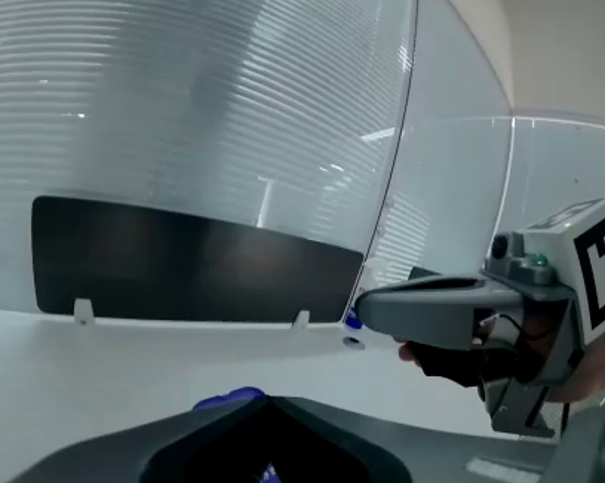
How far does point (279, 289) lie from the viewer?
1.701ft

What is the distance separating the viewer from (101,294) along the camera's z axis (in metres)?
0.307

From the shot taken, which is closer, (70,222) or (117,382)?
(117,382)

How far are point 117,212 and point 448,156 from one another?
107.6 centimetres

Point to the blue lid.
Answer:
(233, 396)

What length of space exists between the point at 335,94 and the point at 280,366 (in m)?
0.647

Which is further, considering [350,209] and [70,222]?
[350,209]

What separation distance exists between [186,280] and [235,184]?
0.223 meters

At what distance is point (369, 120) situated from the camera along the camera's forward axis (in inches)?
23.97

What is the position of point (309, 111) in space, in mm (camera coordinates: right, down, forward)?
(21, -306, 514)

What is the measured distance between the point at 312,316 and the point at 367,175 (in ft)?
1.389

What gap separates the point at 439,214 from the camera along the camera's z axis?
87.7cm

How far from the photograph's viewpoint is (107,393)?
0.610 ft

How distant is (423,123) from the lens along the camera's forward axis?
725mm

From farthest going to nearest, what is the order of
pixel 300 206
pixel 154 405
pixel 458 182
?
pixel 458 182 > pixel 300 206 > pixel 154 405

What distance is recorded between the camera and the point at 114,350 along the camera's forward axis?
26.7 centimetres

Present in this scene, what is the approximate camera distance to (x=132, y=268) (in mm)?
336

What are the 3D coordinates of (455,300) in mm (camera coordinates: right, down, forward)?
(86, 28, 111)
